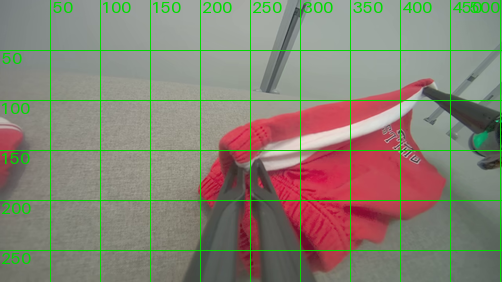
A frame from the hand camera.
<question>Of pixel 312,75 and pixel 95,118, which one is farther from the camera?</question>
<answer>Pixel 312,75.</answer>
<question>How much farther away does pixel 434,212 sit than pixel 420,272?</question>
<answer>0.066 m.</answer>
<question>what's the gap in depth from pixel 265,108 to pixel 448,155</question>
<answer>0.109 m.</answer>
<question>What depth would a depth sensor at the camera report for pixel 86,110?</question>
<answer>0.198 m.</answer>
